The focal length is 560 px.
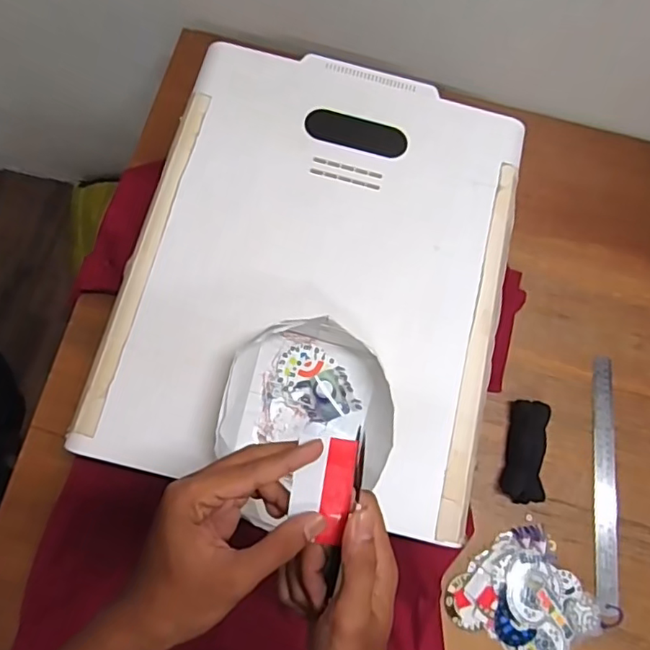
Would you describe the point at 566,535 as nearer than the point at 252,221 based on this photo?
No

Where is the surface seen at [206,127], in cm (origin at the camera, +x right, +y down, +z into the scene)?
(-13.8, -23.0, 64.0)

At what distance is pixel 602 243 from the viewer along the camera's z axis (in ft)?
2.781

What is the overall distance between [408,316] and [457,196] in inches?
6.14

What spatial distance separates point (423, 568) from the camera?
65.8 cm

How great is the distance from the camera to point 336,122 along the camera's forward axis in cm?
65.8

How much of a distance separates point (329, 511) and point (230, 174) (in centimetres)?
40.9

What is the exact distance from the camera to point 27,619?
2.030ft

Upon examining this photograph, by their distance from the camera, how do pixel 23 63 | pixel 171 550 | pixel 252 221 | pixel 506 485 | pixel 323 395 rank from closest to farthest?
pixel 171 550, pixel 323 395, pixel 252 221, pixel 506 485, pixel 23 63

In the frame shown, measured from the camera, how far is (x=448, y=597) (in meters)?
0.700

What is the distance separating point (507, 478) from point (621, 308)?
0.314 metres

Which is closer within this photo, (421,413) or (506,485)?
(421,413)

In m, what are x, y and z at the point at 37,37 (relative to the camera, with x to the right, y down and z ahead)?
(-0.836, -0.838, 1.581)

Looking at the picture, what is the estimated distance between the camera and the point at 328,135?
0.653 metres

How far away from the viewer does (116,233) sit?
763 millimetres

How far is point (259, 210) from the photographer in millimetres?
627

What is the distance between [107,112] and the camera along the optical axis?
5.823ft

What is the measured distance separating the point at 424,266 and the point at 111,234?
43.3 centimetres

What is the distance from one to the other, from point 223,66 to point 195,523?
21.16 inches

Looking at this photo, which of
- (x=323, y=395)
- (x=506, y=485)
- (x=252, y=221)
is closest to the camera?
(x=323, y=395)

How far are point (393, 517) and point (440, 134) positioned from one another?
0.437 m

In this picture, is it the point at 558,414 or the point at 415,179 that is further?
the point at 558,414

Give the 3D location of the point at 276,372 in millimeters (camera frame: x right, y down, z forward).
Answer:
(-50, 48, 567)
